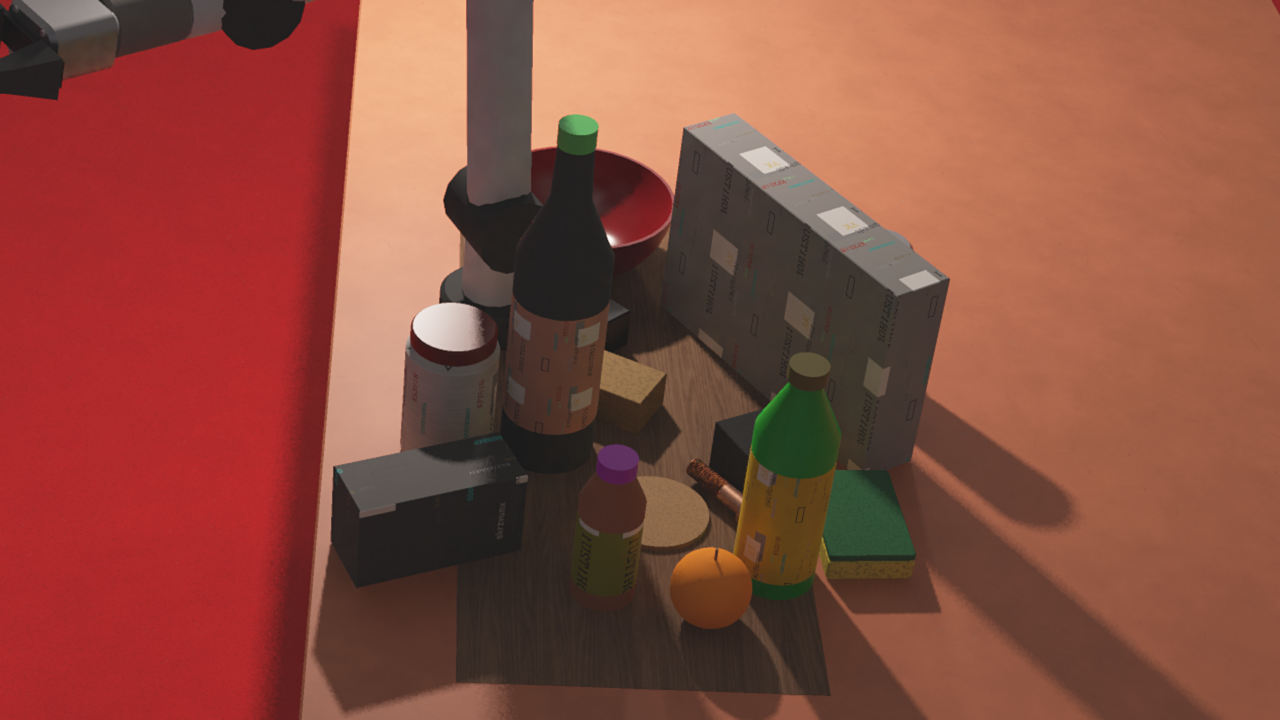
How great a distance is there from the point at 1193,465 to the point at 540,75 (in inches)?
31.32

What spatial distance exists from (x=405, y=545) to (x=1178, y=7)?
1.32 metres

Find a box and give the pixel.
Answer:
[801, 286]

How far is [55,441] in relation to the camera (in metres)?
2.95

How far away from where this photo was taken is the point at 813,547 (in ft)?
5.99

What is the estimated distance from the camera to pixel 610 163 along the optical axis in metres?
2.22

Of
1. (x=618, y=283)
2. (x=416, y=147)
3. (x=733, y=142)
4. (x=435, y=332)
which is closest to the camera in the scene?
(x=435, y=332)

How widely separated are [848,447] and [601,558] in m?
0.28

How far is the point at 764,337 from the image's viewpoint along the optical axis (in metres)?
2.03

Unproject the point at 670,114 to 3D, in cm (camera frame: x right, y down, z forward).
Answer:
(3.0, -24.4, 241.8)

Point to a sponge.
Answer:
[865, 529]

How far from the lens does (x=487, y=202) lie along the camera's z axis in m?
2.00

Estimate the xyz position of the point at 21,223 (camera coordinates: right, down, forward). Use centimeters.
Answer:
(-84.4, -18.6, 331.7)

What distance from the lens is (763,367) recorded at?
80.36 inches

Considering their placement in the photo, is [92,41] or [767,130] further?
[767,130]

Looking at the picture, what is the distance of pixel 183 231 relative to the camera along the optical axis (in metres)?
3.34

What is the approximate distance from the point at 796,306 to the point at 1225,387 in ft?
1.39

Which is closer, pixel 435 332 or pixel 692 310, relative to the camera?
pixel 435 332

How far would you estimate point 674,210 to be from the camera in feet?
6.84
